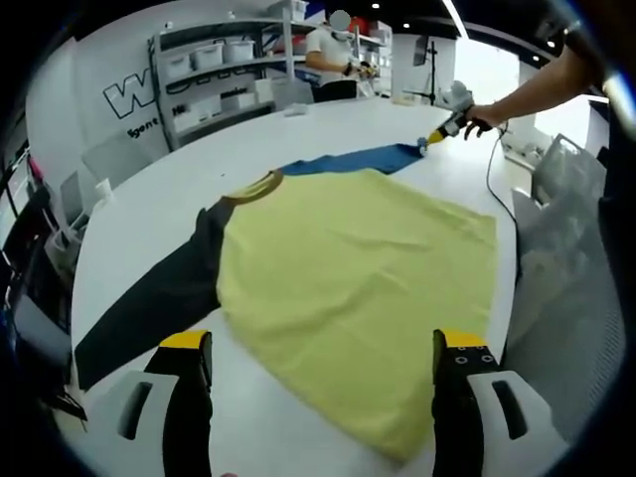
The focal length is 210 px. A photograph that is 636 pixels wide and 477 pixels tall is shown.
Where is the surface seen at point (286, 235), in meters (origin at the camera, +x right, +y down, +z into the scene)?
(-0.046, -0.004, 0.276)

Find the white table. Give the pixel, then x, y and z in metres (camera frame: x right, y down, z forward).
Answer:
(149,199), at (-0.451, -0.102, 0.410)

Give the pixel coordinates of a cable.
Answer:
(489,181)

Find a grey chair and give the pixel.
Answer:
(561, 169)

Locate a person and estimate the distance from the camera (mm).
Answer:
(333, 60), 1061 mm

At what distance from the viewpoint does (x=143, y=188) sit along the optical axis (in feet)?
1.564

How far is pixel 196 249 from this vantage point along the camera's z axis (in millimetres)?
255

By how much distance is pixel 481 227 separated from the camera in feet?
0.878

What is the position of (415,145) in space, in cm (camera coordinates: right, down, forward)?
(26.5, -26.1, 51.2)

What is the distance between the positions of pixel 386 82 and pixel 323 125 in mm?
4317

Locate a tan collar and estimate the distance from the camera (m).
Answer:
(260, 186), 0.373 m

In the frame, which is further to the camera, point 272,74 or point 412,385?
point 272,74

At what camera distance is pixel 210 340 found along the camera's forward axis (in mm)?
100

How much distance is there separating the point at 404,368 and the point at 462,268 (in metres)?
0.146

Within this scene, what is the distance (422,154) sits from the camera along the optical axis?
1.560 feet

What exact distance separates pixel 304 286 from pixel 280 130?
667 millimetres

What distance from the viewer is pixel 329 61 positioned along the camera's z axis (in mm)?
1062

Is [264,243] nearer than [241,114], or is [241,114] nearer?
[264,243]

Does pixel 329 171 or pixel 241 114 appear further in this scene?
pixel 241 114

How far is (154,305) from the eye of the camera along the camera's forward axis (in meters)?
0.194

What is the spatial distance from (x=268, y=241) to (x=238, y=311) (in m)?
0.102

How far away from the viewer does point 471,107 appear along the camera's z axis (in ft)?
1.122
